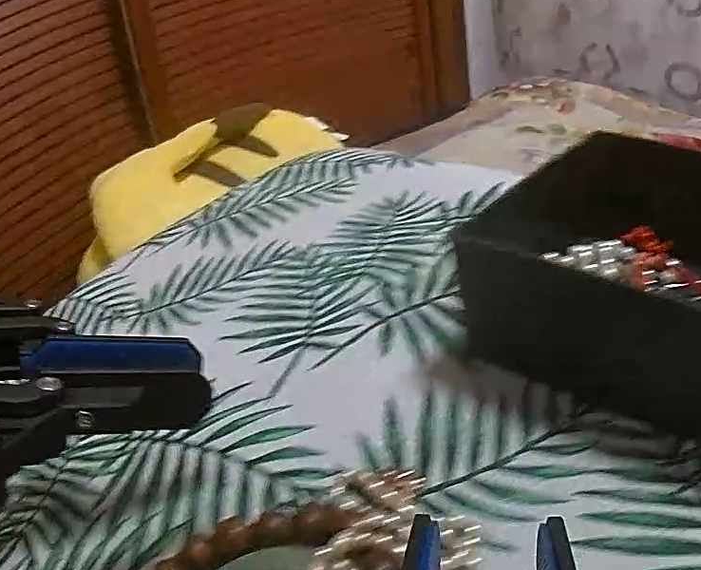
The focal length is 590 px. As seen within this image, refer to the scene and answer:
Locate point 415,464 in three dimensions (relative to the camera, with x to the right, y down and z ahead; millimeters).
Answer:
(21, 61, 193)

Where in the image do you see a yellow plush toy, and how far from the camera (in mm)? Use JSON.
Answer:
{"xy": [205, 170], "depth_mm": 726}

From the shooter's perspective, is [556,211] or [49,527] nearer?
[49,527]

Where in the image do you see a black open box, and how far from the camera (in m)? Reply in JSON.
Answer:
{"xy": [615, 339], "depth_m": 0.172}

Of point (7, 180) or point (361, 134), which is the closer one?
point (7, 180)

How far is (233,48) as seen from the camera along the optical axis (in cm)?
97.0

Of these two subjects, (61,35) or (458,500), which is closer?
(458,500)

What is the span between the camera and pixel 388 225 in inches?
13.50

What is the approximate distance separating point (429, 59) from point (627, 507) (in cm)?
135.4

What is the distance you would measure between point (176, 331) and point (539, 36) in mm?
2164

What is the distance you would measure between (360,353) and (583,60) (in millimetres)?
2118

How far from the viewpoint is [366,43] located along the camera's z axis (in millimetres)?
1192

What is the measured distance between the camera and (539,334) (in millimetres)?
196

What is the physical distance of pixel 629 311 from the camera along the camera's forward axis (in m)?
0.162

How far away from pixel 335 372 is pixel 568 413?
3.85 inches

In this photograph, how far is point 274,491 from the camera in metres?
0.198

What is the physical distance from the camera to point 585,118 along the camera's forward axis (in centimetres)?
120.5

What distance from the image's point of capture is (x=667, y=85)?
5.879 ft

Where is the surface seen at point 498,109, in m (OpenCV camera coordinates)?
(0.315, -0.407, 1.266)
